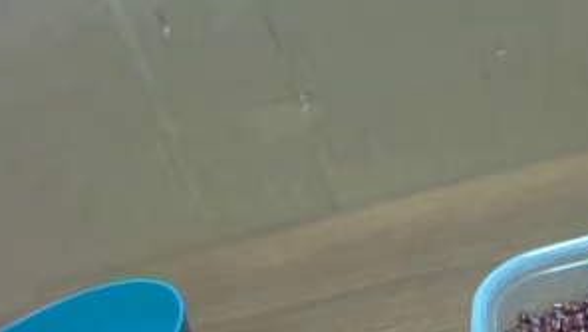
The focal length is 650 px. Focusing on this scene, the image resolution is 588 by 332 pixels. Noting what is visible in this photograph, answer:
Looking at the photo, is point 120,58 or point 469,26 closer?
point 469,26

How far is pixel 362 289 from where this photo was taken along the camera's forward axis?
19.72 inches

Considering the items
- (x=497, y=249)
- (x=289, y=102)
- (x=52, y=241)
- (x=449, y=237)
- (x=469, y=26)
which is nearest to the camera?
(x=497, y=249)

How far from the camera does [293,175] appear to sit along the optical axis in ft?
2.158

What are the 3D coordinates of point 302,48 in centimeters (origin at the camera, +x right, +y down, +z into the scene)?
(1.1, -10.7, 60.8)

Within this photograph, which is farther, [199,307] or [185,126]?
[185,126]

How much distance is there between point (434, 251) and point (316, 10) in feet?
0.789

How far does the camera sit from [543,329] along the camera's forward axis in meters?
0.309

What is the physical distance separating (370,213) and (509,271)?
0.313 metres

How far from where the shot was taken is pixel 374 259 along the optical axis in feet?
1.767

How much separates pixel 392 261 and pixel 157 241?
302mm

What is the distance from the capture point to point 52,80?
68.1cm

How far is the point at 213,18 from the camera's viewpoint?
618mm

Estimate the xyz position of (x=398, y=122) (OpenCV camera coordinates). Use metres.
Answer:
(0.100, -0.041, 0.611)

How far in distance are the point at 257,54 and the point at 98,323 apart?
0.299 meters

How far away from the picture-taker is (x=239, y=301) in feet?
1.852

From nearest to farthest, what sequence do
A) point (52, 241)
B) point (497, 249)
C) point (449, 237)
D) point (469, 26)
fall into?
point (497, 249) < point (449, 237) < point (469, 26) < point (52, 241)

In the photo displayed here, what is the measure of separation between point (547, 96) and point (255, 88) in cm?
27.3

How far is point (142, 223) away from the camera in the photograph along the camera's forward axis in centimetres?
72.1

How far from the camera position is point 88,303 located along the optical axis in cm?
41.8

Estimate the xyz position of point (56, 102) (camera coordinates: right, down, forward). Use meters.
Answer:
(-0.233, -0.062, 0.690)

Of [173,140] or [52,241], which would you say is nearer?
[173,140]

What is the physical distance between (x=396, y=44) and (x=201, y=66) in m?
0.186
